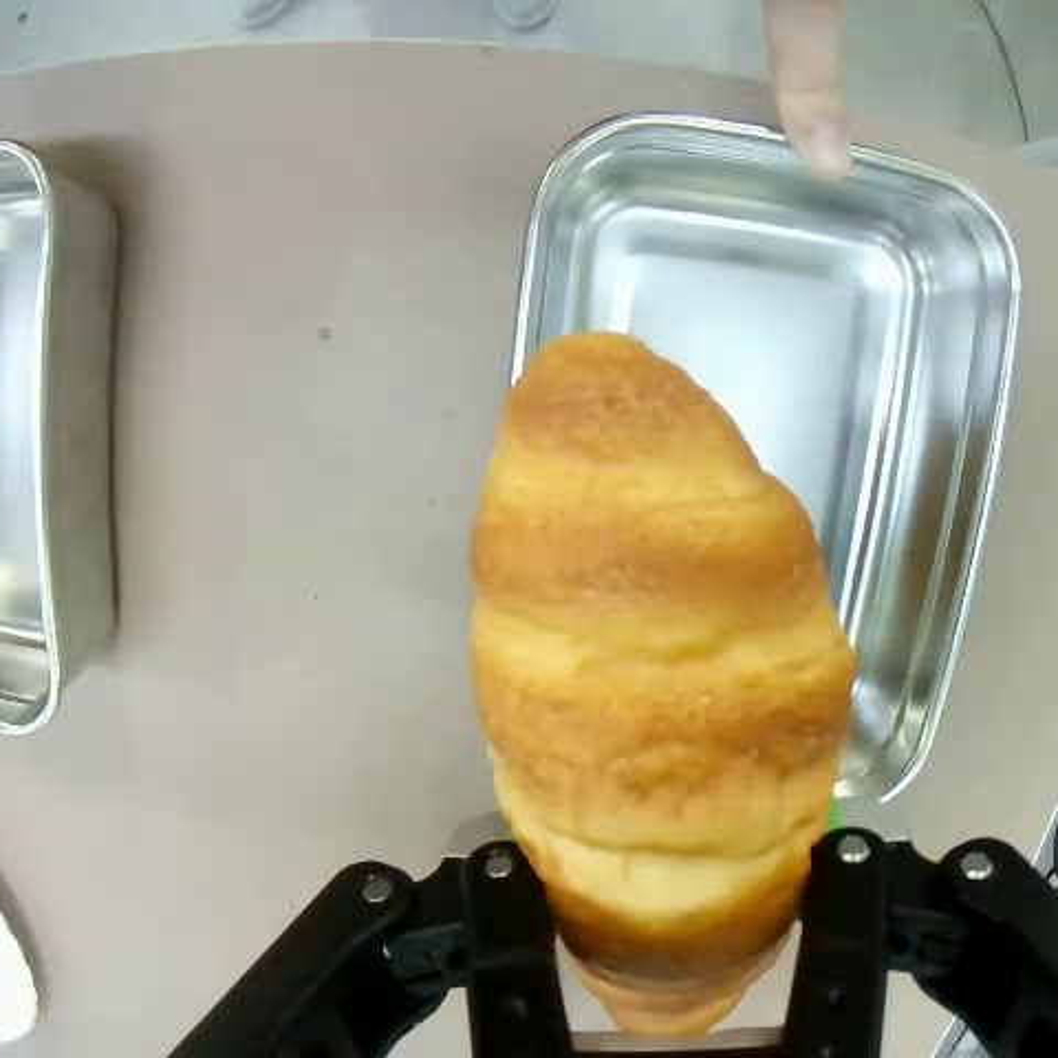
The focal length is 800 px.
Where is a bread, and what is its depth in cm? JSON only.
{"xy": [666, 662], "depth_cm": 9.5}
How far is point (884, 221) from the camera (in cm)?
21.6
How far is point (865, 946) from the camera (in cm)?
8.6
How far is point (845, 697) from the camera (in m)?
0.103
